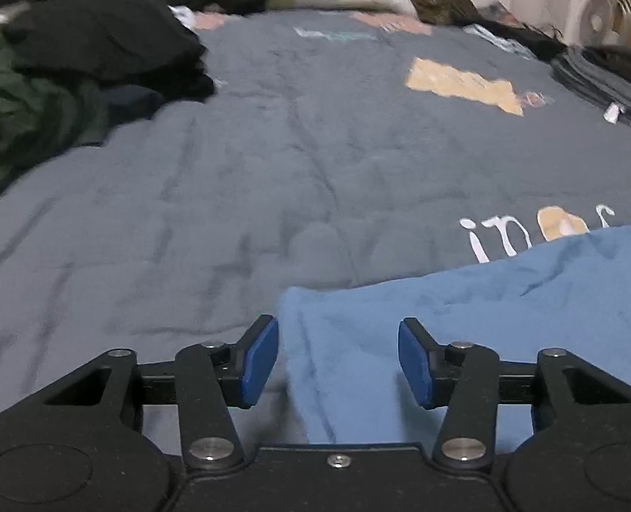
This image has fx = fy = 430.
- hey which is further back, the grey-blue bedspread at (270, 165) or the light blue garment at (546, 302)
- the grey-blue bedspread
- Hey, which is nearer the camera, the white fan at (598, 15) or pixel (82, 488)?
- pixel (82, 488)
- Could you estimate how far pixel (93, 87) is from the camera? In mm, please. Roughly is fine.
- 380 millimetres
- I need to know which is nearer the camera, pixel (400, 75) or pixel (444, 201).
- pixel (444, 201)
